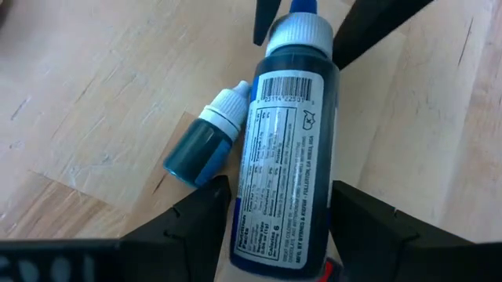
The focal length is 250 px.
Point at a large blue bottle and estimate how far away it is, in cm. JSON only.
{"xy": [279, 228], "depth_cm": 7.6}
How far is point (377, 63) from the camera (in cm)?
12.8
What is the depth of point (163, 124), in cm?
10.8
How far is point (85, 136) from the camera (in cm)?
10.2
